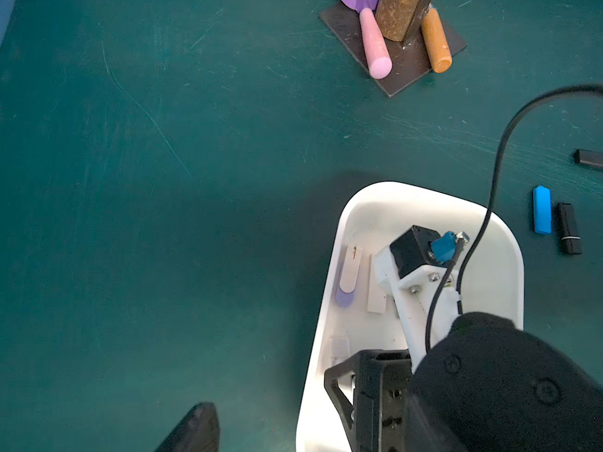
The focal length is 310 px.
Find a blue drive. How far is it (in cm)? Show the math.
Pixel: (541, 193)
Opposite edges: (541, 185), (542, 233)
Apparent size = sqrt((542 - 541)^2 + (233 - 185)^2) = 48 px
Real size: about 5.2 cm
Depth = focal length * real size / apparent size = 310 * 5.2 / 48 = 33.6 cm
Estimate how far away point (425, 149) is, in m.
0.356
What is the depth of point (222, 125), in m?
0.338
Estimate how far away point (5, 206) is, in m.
0.298
